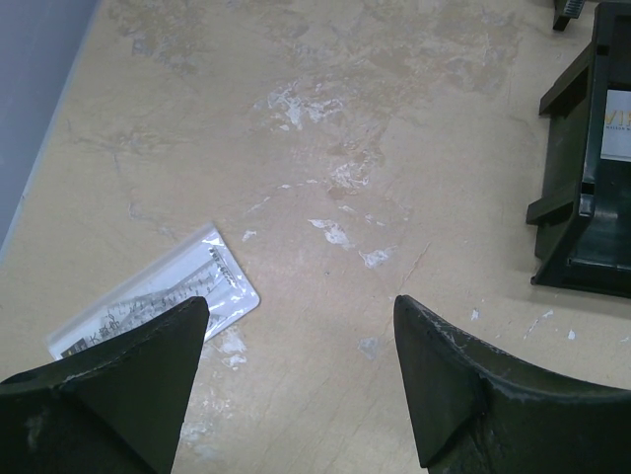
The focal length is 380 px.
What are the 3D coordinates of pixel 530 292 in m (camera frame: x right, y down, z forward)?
(0.161, 0.040, 0.291)

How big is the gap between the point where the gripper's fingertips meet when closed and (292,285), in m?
0.166

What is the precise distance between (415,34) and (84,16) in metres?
0.329

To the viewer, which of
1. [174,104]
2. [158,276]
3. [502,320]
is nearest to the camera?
[502,320]

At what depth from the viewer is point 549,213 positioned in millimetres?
257

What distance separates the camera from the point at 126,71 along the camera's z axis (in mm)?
362

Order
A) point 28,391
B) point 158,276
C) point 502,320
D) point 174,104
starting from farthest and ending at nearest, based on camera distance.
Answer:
1. point 174,104
2. point 158,276
3. point 502,320
4. point 28,391

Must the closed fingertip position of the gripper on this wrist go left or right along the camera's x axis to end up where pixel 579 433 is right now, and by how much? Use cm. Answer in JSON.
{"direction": "right", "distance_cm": 4.3}

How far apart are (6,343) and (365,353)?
313 mm

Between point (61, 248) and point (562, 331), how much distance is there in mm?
424

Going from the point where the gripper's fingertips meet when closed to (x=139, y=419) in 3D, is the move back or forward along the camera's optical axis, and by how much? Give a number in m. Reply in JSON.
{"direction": "back", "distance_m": 0.058}

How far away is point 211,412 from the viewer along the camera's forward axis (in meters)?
0.306

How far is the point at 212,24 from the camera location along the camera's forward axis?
35.8cm

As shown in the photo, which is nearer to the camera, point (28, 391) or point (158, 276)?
point (28, 391)

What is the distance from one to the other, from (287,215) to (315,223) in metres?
0.024

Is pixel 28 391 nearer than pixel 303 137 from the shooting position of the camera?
Yes

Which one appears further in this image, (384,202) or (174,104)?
(174,104)

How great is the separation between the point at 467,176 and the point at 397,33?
142 mm

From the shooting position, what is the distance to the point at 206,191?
1.095 ft

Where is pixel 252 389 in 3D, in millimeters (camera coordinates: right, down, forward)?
(-54, 119, 305)

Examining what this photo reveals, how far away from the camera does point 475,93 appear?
1.046 ft

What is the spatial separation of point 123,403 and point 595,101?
28.1cm

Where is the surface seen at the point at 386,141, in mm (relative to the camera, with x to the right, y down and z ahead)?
(56, -83, 322)

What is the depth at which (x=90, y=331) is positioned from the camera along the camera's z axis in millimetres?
322

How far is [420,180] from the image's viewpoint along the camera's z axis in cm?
31.4

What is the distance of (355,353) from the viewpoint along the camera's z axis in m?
0.300

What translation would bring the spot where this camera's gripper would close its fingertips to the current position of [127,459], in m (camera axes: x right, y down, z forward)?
(-0.035, 0.024, -0.063)
